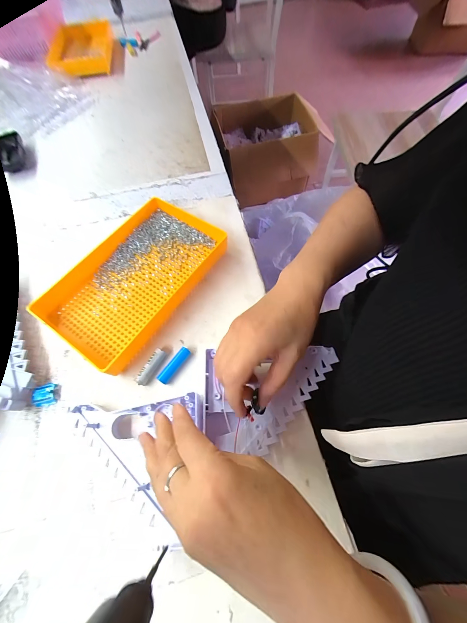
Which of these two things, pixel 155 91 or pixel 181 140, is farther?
pixel 155 91

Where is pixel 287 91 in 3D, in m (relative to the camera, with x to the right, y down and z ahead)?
(0.453, -1.858, 2.174)

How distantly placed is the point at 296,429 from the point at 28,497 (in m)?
0.293

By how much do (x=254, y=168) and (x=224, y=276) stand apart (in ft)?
3.353

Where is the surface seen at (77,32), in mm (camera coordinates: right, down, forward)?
(-435, -775, 716)

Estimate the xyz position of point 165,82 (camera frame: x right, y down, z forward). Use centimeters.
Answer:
(-17.1, -57.2, 64.4)

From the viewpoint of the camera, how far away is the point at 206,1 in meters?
1.028

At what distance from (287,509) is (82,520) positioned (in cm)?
23.4

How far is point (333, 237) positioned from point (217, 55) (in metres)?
1.641

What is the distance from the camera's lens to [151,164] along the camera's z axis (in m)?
0.501

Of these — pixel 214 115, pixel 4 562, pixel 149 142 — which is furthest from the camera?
pixel 214 115

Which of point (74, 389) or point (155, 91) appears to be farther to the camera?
point (155, 91)

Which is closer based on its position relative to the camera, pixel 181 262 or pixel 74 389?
pixel 74 389

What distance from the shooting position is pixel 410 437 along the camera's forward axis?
0.576ft

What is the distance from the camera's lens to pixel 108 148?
53.0cm

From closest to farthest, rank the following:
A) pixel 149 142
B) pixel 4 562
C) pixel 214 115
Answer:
pixel 4 562 → pixel 149 142 → pixel 214 115

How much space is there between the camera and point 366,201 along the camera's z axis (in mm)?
311

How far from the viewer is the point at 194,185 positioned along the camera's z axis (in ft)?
1.550

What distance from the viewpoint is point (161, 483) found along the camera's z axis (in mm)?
183

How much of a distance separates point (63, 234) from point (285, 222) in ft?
1.550

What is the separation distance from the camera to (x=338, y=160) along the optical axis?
3.886 ft

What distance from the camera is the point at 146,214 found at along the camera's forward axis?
16.14 inches

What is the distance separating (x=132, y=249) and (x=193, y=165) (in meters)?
0.226
